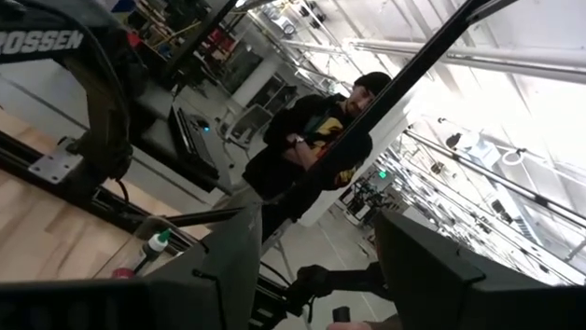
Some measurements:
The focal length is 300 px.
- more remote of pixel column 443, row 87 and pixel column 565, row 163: Pixel column 443, row 87.
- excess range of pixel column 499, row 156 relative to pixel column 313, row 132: 2.72 m.
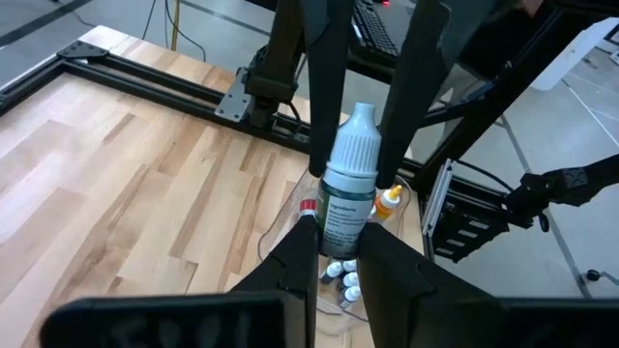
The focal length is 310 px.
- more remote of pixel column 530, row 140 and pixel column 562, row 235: Pixel column 530, row 140.
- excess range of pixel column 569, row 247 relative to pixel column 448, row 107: 1.59 m.
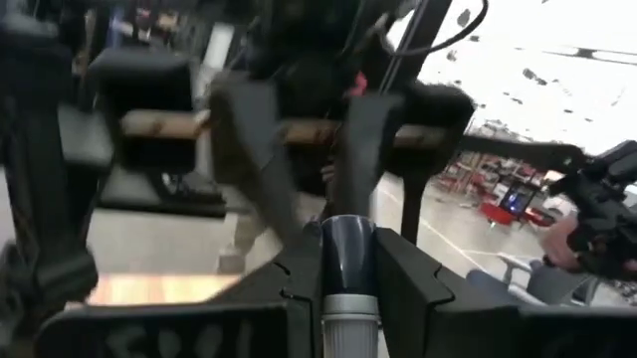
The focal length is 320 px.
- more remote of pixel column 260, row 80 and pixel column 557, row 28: Pixel column 557, row 28.
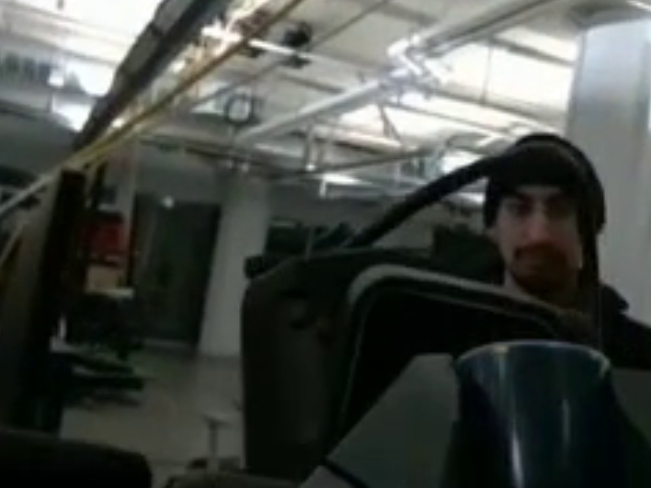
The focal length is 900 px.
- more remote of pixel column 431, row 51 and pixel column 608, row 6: Pixel column 431, row 51.
